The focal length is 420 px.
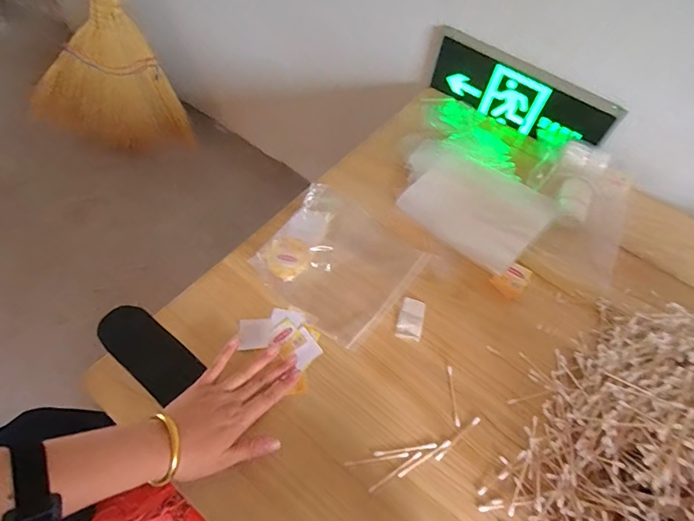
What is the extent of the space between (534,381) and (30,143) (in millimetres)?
1602

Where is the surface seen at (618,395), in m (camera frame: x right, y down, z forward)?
(0.289, 0.143, 0.449)

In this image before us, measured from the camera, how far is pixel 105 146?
54.00 inches

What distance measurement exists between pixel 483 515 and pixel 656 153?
1.988ft

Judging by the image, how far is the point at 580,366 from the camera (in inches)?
20.70

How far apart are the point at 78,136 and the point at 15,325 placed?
618 mm

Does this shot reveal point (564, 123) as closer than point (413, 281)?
No

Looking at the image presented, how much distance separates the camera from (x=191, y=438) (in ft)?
1.344

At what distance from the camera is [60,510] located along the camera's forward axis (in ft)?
1.071

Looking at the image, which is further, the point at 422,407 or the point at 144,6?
the point at 144,6

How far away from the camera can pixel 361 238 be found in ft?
2.028

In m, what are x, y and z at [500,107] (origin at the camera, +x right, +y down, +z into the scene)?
(0.286, -0.284, 0.783)

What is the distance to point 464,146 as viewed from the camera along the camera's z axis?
29.06 inches

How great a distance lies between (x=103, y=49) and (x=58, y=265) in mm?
613

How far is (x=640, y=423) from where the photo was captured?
0.427 metres

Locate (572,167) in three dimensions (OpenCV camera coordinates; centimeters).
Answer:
(35.9, -14.8, 67.0)

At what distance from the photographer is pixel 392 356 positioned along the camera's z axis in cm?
53.5

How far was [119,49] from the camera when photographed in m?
1.162

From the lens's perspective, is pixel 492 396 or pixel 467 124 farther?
pixel 467 124

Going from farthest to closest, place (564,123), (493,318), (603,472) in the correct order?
(564,123)
(493,318)
(603,472)

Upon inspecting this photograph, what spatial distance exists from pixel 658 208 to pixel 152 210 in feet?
4.247

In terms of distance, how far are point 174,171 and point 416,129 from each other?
0.920m

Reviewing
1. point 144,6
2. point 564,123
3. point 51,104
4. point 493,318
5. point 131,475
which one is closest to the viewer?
point 131,475
